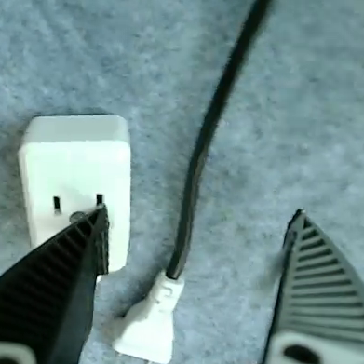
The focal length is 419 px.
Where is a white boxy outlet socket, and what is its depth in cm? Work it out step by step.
Position in the image: (75, 168)
Edge pixels: (23, 193), (129, 193)
Apparent span = 129 - 23 = 106 px
Actual span: about 3.2 cm
Depth = focal length * actual span / apparent span = 419 * 3.2 / 106 = 12.6 cm
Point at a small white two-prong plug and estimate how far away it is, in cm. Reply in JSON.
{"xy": [144, 328], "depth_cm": 15.5}
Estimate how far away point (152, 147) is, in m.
0.130
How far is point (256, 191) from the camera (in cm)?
13.5
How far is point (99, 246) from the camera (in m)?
0.120
